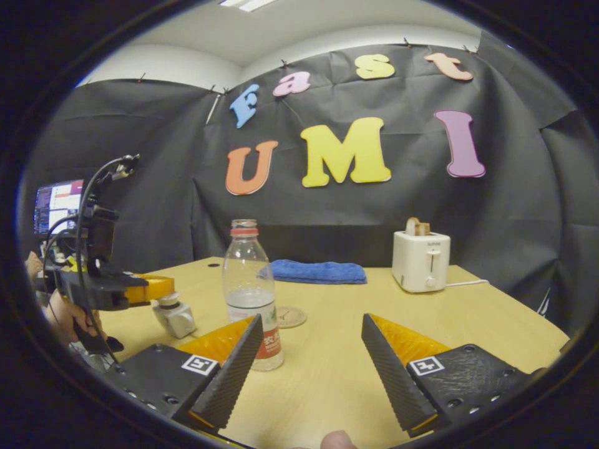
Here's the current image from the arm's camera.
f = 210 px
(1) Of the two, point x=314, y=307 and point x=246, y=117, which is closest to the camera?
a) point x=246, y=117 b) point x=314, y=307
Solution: b
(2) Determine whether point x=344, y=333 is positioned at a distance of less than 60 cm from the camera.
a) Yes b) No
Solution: a
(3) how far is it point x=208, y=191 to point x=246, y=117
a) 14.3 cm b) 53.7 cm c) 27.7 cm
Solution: b
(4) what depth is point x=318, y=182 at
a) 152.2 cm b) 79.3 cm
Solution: b
